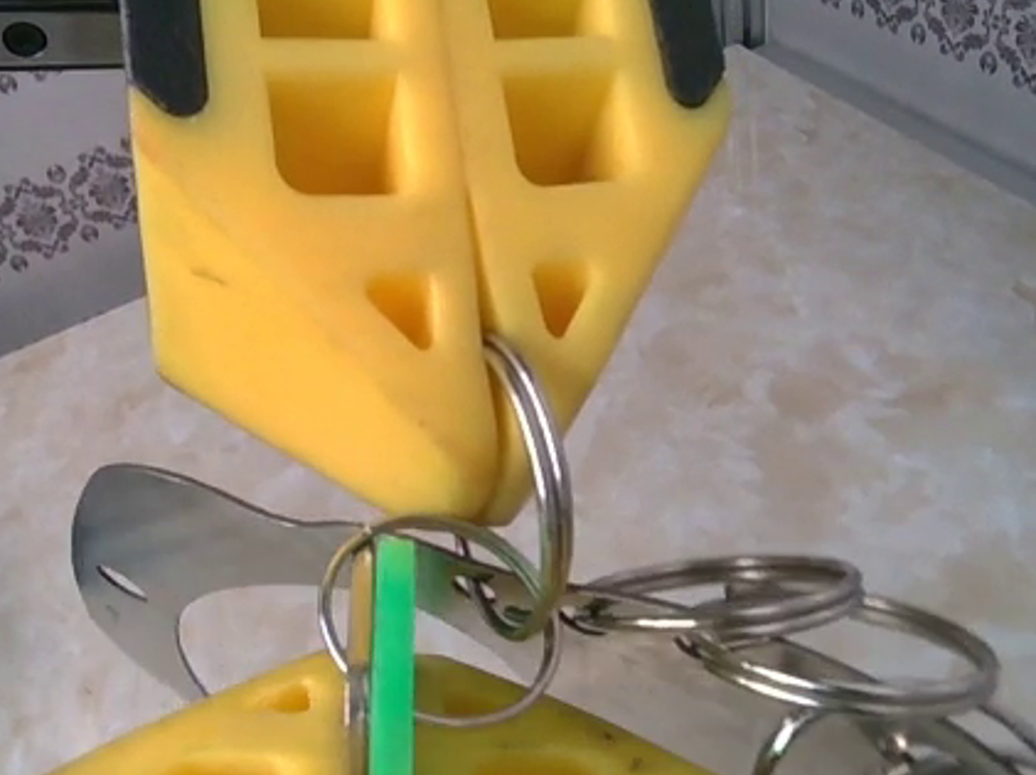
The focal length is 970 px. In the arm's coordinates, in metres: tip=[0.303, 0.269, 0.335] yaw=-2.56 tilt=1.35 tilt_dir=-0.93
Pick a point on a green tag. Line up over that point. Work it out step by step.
Green tag: pixel (390, 663)
Where the gripper would land: below the image
Error right in the image ≈ 0.007 m
Error up in the image ≈ -0.014 m (measured parallel to the ground, though from here the point appears above the landing spot)
Image right, in the arm's axes = (cos(yaw), sin(yaw)) = (cos(-2.56), sin(-2.56)) = (-0.836, -0.549)
Image up, in the arm's axes = (-sin(yaw), cos(yaw)) = (0.549, -0.836)
Move = error right × image right + error up × image up = 0.007 × (-0.836, -0.549) + (-0.014) × (0.549, -0.836) = (-0.014, 0.008) m
New position = tip + move = (0.303, 0.269) + (-0.014, 0.008) = (0.289, 0.277) m
Length of the move = √((-0.014)² + 0.008²) = 0.016 m
Already lined up (within 0.02 m)? 0.016 < 0.02, so yes
